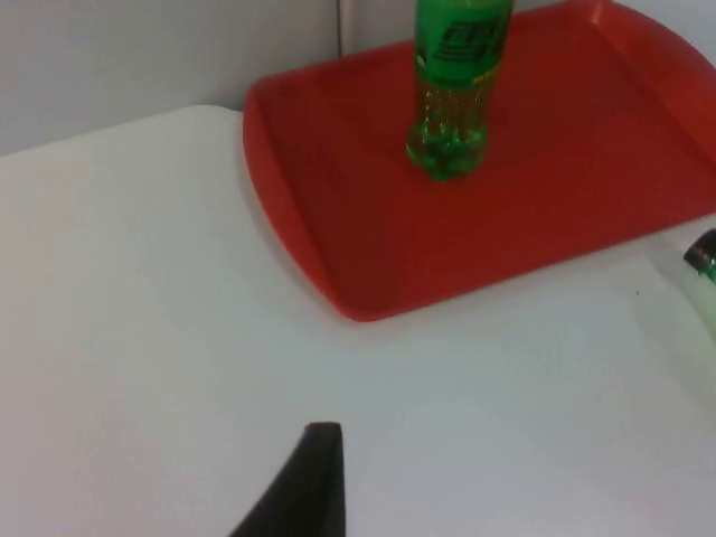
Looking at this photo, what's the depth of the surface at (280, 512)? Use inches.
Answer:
about 3.4 inches
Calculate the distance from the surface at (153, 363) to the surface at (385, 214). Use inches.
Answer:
about 7.9 inches
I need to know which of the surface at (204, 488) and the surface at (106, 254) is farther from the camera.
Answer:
the surface at (106, 254)
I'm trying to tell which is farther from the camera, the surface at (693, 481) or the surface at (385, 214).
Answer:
the surface at (385, 214)
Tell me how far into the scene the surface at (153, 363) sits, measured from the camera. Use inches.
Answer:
about 18.1 inches
